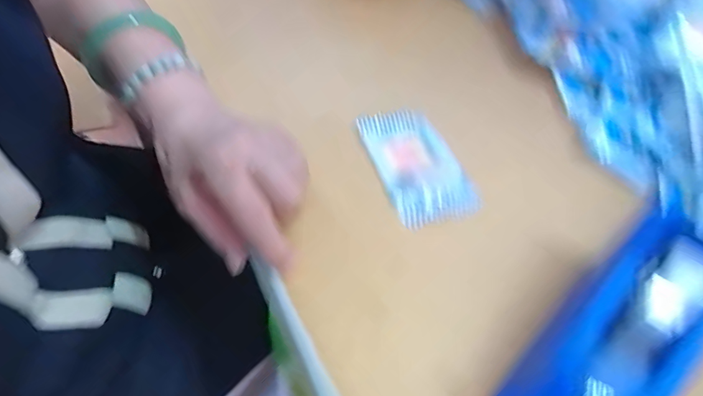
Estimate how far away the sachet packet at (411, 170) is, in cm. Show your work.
Edges: (390, 112), (443, 220)
True span ≈ 9.6 cm
Span in the image = √((443 − 390)² + (220 − 112)²) = 120 px
Focal length ≈ 430 px
Distance from the camera = focal length × true span / span in the image = 430 × 9.6 / 120 = 34.4 cm
